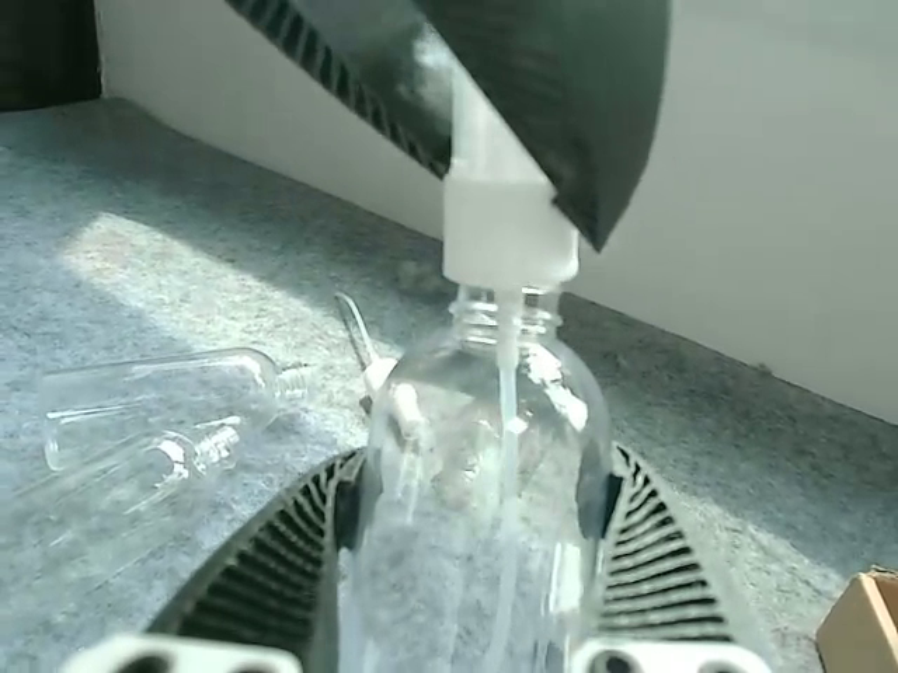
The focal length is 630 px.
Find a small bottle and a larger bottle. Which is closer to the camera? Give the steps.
Small bottle: at (98, 405), depth ≈ 25.8 cm
Larger bottle: at (474, 561), depth ≈ 10.1 cm
Comparison: 10.1 < 25.8
Closer to the camera: larger bottle
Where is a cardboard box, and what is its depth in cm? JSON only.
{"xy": [859, 631], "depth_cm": 23.4}
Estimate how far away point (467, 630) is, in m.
0.102
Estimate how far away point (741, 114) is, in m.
0.404
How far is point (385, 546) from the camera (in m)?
0.105
